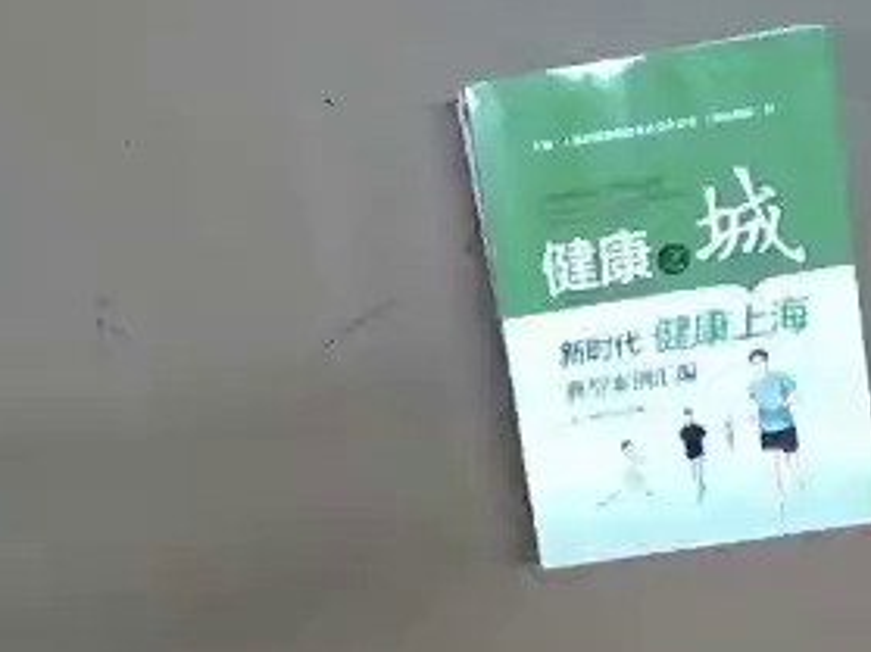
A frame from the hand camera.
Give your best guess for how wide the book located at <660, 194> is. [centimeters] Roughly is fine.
17cm
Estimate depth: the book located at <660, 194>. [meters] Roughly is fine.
0.58m
